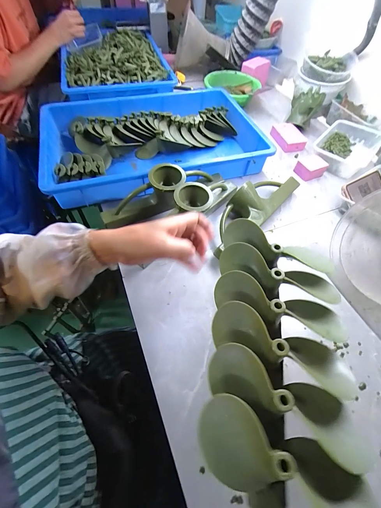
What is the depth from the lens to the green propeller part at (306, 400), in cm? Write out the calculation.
Edges: (210, 363), (371, 455)
Real size across the line of sight ~ 19.7 cm
Apparent size = sqrt((371 - 210)**2 + (455 - 363)**2) = 185 px
Focal length ~ 230 px
Distance from the camera = focal length * real size / apparent size = 230 * 19.7 / 185 = 24.5 cm
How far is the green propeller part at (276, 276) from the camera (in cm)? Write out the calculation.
Edges: (221, 253), (339, 302)
Real size across the line of sight ~ 18.0 cm
Apparent size = sqrt((339 - 221)**2 + (302 - 253)**2) = 128 px
Distance from the camera = focal length * real size / apparent size = 230 * 18.0 / 128 = 32.3 cm
